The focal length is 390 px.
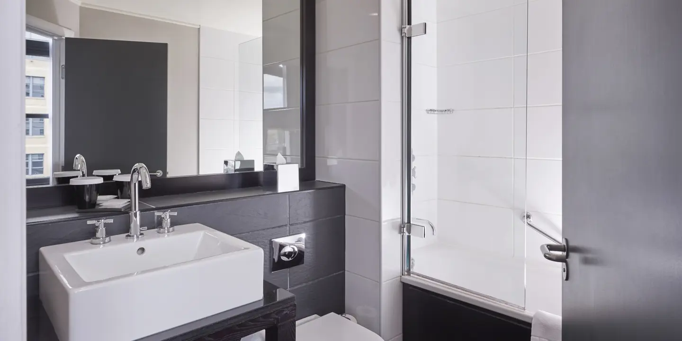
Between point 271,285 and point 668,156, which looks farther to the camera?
point 271,285

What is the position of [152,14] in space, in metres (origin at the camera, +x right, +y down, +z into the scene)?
(-0.78, -0.64, 1.60)

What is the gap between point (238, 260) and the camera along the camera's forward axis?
112 cm

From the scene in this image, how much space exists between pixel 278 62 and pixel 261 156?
506 millimetres

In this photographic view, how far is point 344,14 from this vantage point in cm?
196

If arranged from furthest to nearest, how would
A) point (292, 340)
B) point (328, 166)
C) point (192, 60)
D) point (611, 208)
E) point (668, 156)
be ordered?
1. point (328, 166)
2. point (192, 60)
3. point (292, 340)
4. point (611, 208)
5. point (668, 156)

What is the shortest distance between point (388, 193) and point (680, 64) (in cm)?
154

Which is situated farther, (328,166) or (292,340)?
(328,166)

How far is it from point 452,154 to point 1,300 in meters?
1.73

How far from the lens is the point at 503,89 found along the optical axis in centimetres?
163

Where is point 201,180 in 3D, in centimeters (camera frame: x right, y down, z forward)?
(-64, 4, 176)

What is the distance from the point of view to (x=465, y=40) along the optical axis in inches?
68.9

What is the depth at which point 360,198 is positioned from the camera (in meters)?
1.91

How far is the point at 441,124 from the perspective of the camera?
1.84m

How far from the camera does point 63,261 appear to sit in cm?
103

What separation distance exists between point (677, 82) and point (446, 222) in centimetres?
157

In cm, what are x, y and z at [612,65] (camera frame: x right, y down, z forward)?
(36, -14, 51)

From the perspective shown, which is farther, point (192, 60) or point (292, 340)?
point (192, 60)

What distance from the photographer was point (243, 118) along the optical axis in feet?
6.21

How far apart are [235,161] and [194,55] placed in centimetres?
51

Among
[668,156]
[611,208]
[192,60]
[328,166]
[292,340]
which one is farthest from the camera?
[328,166]

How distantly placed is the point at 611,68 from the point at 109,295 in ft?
3.46

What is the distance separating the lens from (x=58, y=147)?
1.37 m
